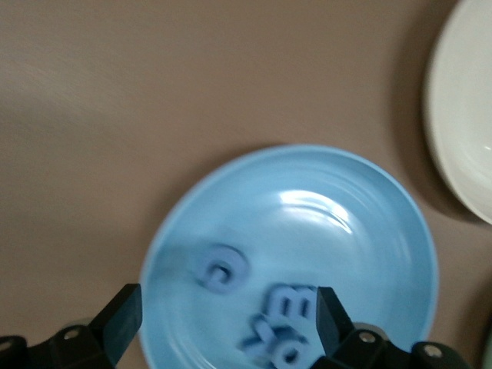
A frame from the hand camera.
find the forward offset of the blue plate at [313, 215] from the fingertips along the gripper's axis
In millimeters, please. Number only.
45
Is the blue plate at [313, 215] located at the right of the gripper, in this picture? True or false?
True.
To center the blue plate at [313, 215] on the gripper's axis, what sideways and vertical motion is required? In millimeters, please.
right 55 and up 39
